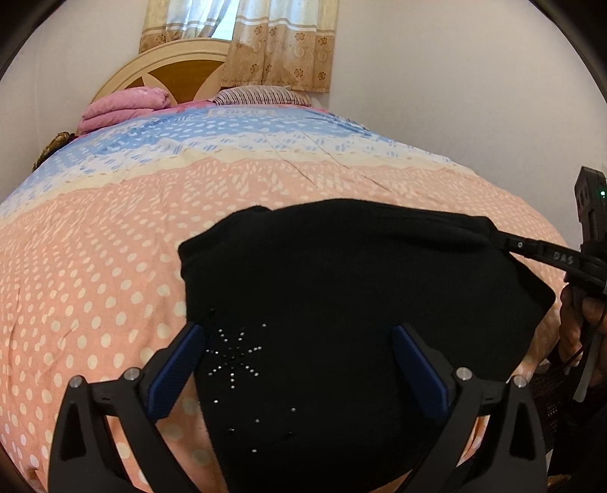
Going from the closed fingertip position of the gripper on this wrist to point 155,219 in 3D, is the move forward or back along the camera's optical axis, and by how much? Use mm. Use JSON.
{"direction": "forward", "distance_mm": 87}

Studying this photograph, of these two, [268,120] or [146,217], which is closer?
[146,217]

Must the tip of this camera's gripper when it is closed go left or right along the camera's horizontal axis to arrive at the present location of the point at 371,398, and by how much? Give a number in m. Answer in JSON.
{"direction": "right", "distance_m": 0.036}

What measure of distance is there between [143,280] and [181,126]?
69.3 cm

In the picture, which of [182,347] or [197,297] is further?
[197,297]

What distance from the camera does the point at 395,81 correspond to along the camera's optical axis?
1.342 meters

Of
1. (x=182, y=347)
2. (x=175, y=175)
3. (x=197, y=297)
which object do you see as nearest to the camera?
(x=182, y=347)

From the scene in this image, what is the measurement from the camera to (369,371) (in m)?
0.103

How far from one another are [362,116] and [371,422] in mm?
2334

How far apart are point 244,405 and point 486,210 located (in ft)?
1.469

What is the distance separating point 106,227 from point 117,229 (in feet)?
0.082

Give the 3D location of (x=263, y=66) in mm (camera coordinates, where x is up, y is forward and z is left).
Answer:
(1409, 1269, 236)

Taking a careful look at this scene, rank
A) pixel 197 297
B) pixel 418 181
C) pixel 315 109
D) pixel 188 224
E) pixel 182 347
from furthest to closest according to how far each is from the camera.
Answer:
pixel 315 109 → pixel 418 181 → pixel 188 224 → pixel 197 297 → pixel 182 347

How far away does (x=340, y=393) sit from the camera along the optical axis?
0.097 meters

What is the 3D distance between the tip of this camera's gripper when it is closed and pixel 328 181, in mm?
237

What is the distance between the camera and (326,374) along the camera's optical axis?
10.3cm

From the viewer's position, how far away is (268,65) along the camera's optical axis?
1.273m

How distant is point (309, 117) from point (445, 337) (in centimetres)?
101.5

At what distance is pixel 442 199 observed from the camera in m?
0.317

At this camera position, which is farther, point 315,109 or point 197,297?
point 315,109

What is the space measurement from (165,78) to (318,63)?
1.186 m

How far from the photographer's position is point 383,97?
153.5 cm

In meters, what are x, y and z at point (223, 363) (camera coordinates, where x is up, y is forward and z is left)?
(-0.052, 0.105, 0.036)

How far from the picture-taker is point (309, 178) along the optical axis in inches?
12.59

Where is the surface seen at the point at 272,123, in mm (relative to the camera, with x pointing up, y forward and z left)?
(449, 676, 79)

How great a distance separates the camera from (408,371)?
89 mm

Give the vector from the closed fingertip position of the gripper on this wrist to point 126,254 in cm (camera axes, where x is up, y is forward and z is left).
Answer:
(4.0, 4.0, 15.1)
